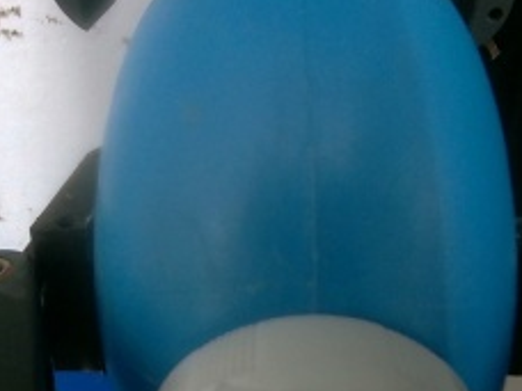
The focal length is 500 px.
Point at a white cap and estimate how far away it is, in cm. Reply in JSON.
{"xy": [301, 373], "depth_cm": 5.2}
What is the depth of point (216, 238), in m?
0.065
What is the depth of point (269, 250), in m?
0.064
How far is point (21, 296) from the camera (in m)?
0.067
